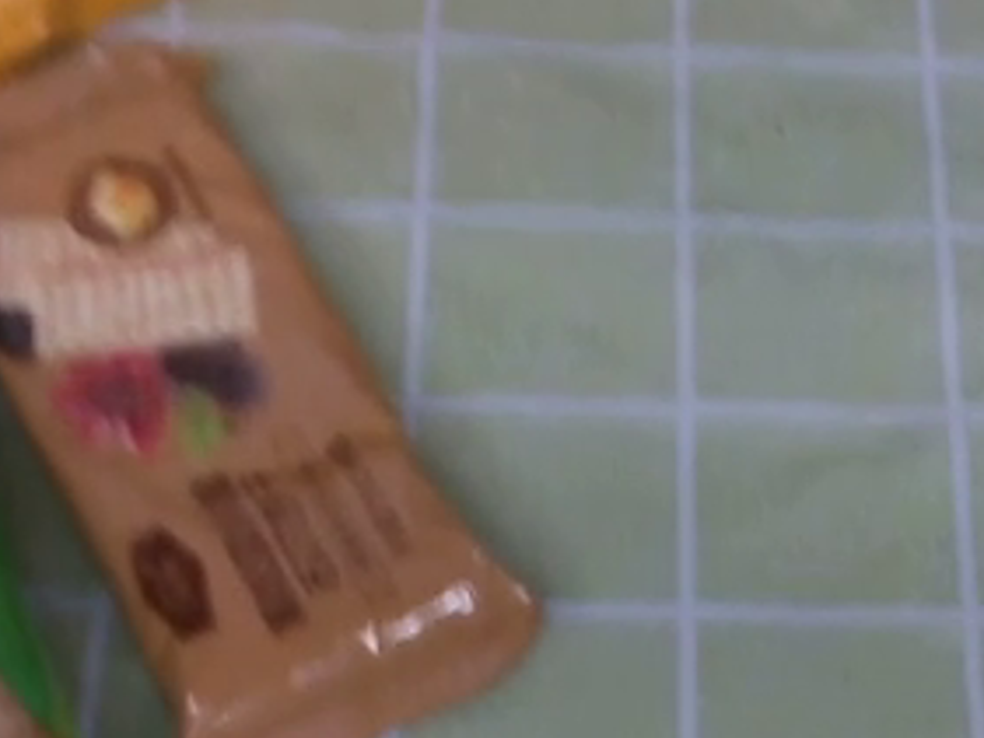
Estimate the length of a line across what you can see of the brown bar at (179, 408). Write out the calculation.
Actual size: about 5.3 cm
Edges: (51, 468), (349, 329)
Size in the image = sqrt((349 - 51)^2 + (468 - 329)^2) = 329 px
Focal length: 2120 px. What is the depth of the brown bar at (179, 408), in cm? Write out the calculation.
Depth = focal length * actual size / size in the image = 2120 * 5.3 / 329 = 34.2 cm
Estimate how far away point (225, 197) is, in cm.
36.4
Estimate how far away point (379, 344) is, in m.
0.37
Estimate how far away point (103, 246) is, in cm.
35.7
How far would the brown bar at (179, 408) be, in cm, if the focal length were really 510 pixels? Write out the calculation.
Depth = focal length * actual size / size in the image = 510 * 5.3 / 329 = 8.2 cm
